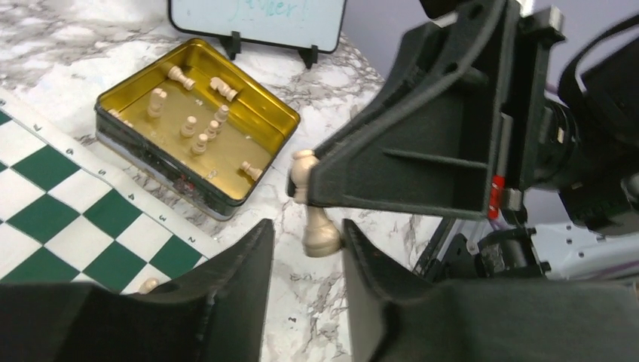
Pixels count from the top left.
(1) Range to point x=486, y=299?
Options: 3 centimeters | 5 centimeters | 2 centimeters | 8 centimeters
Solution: 3 centimeters
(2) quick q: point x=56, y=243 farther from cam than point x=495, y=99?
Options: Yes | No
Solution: Yes
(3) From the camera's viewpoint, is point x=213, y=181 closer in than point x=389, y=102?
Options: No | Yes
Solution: No
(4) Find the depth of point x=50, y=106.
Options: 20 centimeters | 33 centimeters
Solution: 33 centimeters
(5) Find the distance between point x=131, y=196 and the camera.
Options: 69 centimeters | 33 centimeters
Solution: 33 centimeters
